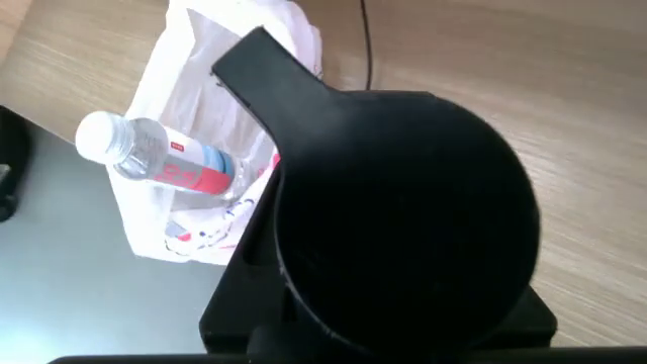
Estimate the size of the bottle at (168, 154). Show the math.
Physical span ≈ 18.0 cm
Endpoints: (75, 134), (253, 174)
Span in the image = √((253 - 75)² + (174 - 134)²) = 182 px
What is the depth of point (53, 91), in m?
0.58
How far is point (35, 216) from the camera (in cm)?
148.2
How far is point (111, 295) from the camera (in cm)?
129.5
